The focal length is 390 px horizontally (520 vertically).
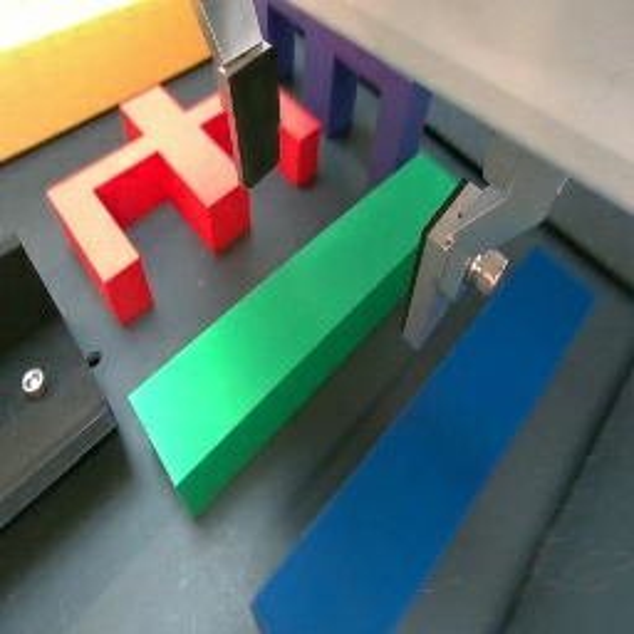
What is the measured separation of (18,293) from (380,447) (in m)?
0.178

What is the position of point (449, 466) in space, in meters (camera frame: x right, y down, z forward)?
(0.056, 0.045, 0.154)

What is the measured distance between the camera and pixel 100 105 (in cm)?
29.3

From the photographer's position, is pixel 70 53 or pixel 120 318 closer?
pixel 120 318

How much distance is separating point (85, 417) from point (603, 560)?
0.233 metres

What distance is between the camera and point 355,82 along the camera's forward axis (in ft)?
0.968

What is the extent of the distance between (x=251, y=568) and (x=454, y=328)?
0.493 feet

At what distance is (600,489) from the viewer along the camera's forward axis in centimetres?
17.8

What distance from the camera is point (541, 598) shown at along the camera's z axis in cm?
16.0

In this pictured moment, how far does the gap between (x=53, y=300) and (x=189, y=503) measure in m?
0.114

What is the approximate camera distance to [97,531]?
0.169 m

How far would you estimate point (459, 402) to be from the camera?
0.167 m

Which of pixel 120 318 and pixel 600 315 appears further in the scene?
pixel 600 315

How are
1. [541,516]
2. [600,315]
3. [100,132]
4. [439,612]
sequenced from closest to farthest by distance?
1. [439,612]
2. [541,516]
3. [600,315]
4. [100,132]

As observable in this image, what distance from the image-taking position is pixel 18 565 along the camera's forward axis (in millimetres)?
160

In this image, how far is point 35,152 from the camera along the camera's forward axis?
27.5 cm

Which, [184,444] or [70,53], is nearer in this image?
[184,444]

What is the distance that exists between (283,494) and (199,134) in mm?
175

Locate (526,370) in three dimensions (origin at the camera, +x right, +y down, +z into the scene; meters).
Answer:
(0.100, 0.019, 0.178)

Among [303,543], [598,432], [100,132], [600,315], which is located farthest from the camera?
[100,132]

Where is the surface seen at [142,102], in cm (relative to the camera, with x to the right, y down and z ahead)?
(-11.3, -10.9, 25.9)

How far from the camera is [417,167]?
23.8 centimetres

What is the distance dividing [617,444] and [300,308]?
165mm
